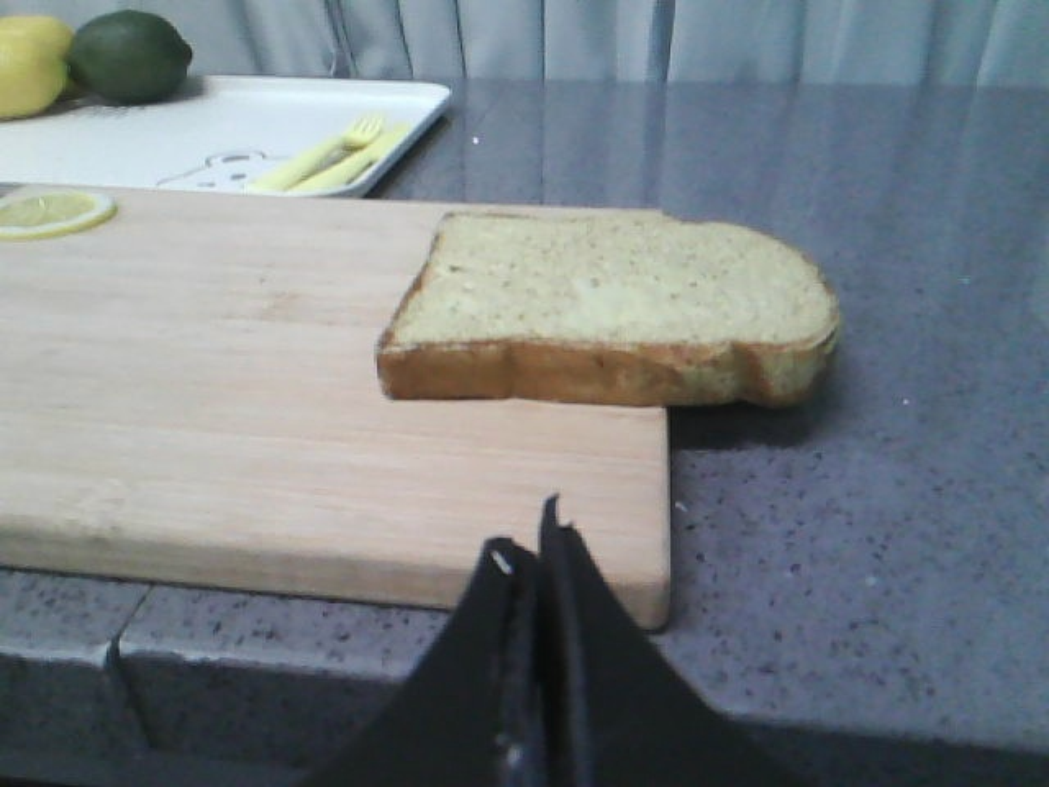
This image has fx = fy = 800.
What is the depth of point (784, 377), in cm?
24.3
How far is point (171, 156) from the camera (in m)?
0.516
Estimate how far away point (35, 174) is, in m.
0.485
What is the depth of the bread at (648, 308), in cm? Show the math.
Actual size ≈ 14.0 cm
Edge pixels: (402, 301), (837, 315)
Size in pixels = √((837 - 402)² + (315 - 301)²) = 435 px
Depth = focal length × actual size / size in pixels = 800 × 14.0 / 435 = 25.7 cm
